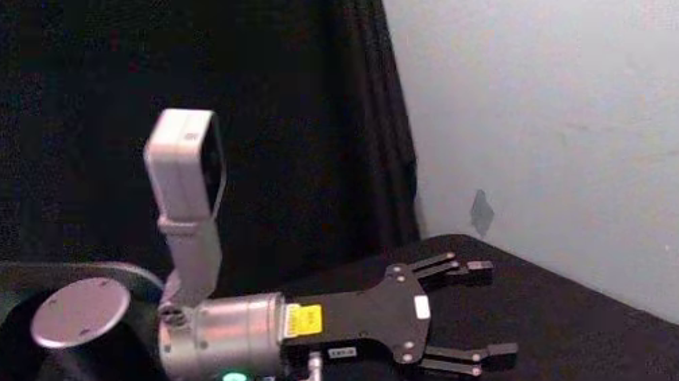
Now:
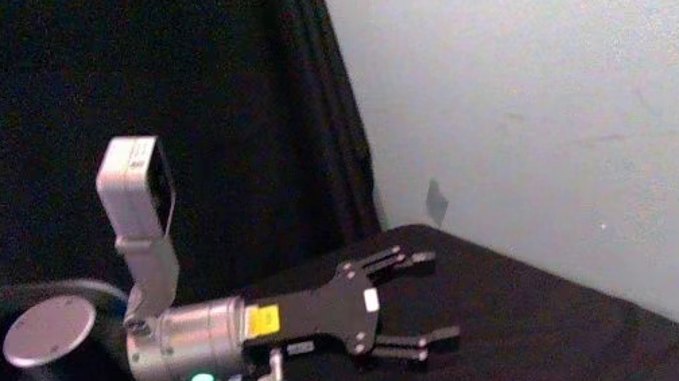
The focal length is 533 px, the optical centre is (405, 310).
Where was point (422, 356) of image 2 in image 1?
[475, 371]
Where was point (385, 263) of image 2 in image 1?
[439, 268]
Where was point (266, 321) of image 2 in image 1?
[307, 320]
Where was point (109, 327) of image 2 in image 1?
[143, 314]
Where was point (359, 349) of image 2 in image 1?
[406, 359]
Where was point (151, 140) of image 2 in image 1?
[207, 113]
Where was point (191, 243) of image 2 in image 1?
[228, 237]
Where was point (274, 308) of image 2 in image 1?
[317, 308]
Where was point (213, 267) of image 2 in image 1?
[248, 263]
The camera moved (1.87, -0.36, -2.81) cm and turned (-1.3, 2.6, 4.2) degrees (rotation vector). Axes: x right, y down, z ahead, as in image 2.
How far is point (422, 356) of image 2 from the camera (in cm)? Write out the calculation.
Match in image 1: (475, 371)
Lens distortion: small
With the camera's turn undone = (475, 371) rotated by (1.3, -2.6, -4.2) degrees = (454, 354)
Shift in x = 454 − 422 = 32 px
Pixels from centre = 454 − 405 = 49 px
Depth = (focal length × move right − pixels from centre × move ahead) ÷ shift = (533 × 1.87 − 49 × (-2.81)) ÷ 32 = (996.71 − (-137.69)) ÷ 32 = 1134.4 ÷ 32 = 35.5 cm
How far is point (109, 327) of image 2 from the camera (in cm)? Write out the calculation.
Match in image 1: (143, 314)
Lens distortion: small
With the camera's turn undone = (143, 314) rotated by (1.3, -2.6, -4.2) degrees = (113, 322)
Shift in y = 322 − 327 = -5 px, too small to triangulate
Depth ≈ 35.6 cm
